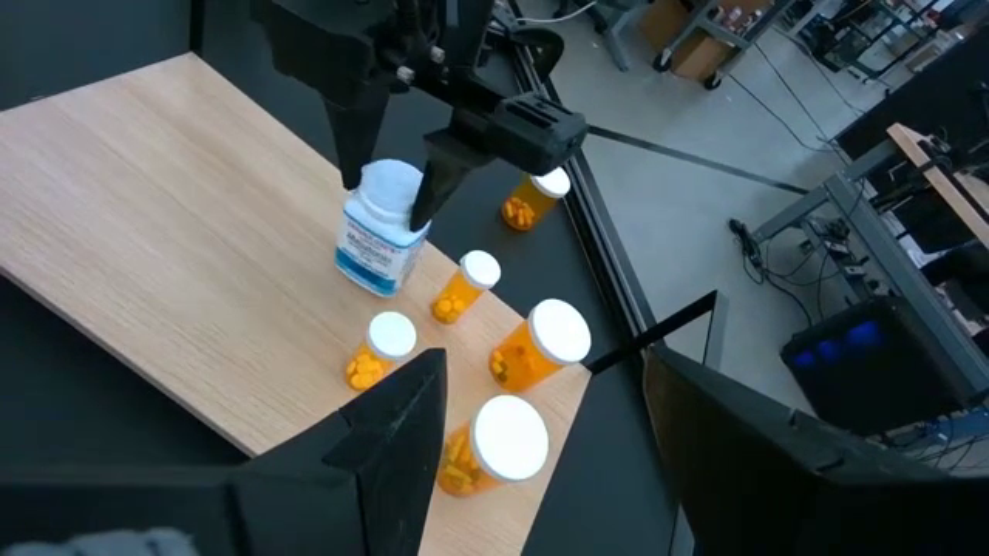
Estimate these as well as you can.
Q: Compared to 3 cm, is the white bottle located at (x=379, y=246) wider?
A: yep
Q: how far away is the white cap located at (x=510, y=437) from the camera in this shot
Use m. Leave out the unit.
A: 0.263
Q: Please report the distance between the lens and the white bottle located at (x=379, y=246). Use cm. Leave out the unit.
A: 30.4
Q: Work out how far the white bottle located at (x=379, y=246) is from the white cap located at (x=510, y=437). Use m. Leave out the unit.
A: 0.137
